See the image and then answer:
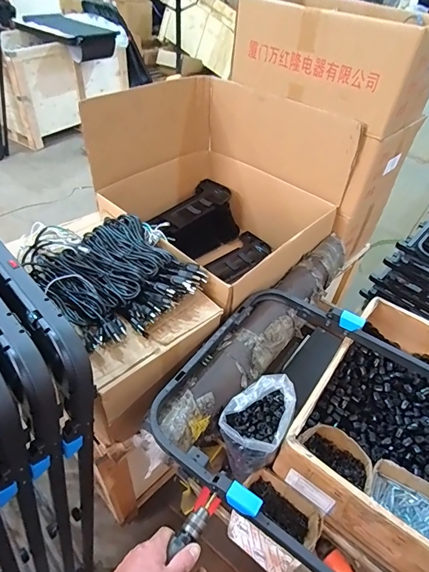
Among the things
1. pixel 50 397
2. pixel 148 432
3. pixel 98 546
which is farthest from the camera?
pixel 98 546

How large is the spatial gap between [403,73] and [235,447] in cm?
95.5

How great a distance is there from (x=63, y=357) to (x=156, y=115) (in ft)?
3.038

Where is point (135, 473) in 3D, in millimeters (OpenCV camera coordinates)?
(-275, 656, 1293)

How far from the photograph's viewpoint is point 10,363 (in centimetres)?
58.9

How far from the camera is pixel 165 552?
1.784ft

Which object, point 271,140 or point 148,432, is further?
point 271,140

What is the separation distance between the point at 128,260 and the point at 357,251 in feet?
3.168

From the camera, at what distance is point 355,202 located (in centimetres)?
113.9

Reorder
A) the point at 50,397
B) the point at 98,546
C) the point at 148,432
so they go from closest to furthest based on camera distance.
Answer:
the point at 50,397 → the point at 148,432 → the point at 98,546

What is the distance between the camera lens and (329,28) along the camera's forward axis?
0.927m

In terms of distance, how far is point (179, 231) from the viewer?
49.29 inches

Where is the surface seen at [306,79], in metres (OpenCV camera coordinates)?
(0.258, -0.578, 1.032)

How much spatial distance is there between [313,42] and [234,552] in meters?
1.702

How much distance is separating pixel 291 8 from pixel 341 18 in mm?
141

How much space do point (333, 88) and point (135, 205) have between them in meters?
0.688

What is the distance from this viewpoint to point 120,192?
3.925 feet

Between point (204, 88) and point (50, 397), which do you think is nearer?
point (50, 397)

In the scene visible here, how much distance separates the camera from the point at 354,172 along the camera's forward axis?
108.2 centimetres

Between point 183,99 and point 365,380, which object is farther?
point 183,99

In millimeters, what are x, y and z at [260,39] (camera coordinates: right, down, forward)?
(132, -709, 1061)

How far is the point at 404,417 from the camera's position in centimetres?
91.2

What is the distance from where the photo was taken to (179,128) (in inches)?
51.49
